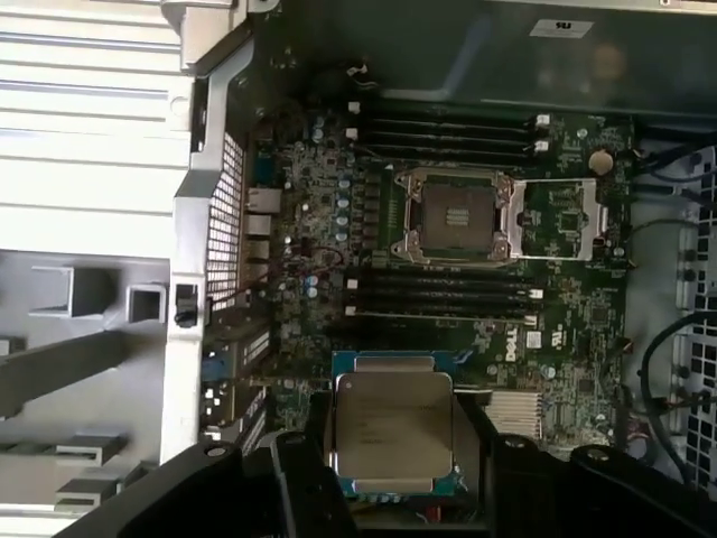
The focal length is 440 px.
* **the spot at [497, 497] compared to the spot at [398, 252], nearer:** The spot at [497, 497]
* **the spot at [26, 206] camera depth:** 37.0 centimetres
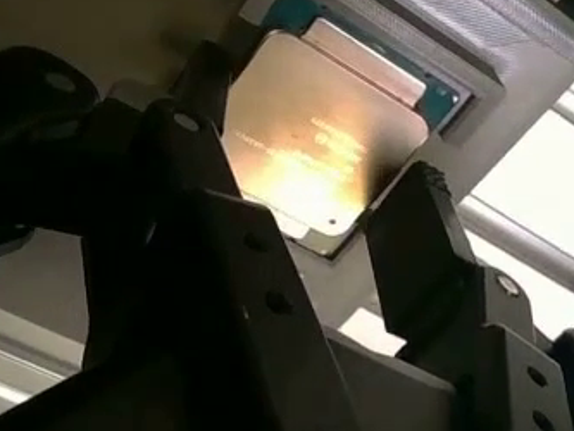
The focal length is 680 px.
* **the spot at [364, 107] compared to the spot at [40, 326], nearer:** The spot at [364, 107]
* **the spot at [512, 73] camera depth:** 15.4 centimetres
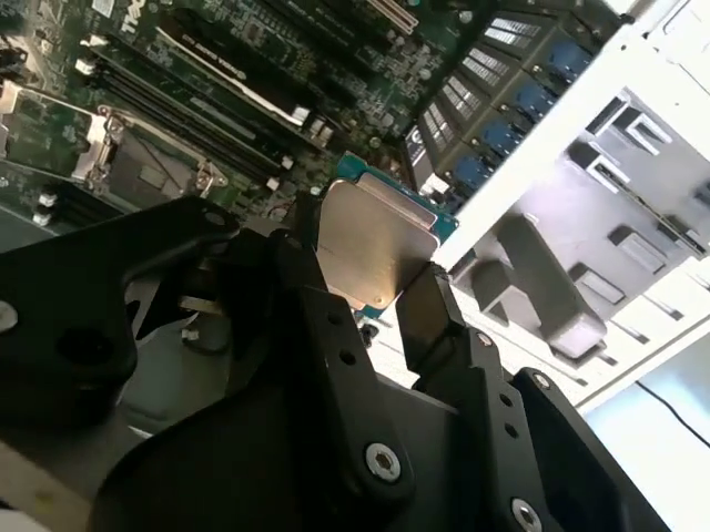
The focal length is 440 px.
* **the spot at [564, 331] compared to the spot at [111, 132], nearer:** The spot at [564, 331]
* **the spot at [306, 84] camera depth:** 30.5 centimetres
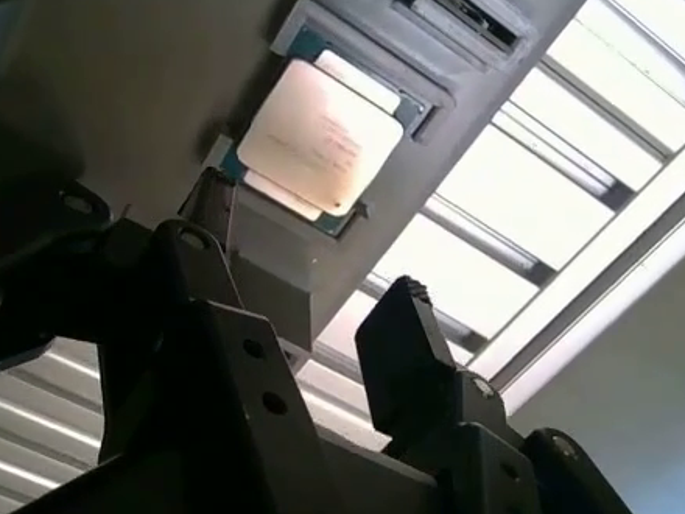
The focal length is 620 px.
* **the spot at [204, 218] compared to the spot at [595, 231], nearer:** The spot at [204, 218]
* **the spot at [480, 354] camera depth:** 26.8 centimetres
